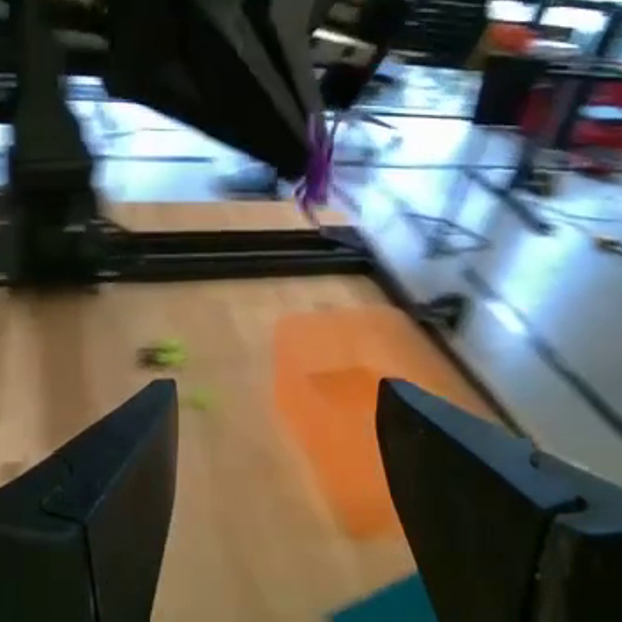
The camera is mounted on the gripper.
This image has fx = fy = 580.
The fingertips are 28.6cm off the work surface.
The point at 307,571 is 0.0cm above the work surface.
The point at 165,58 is 31.3cm above the work surface.
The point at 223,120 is 30.2cm above the work surface.
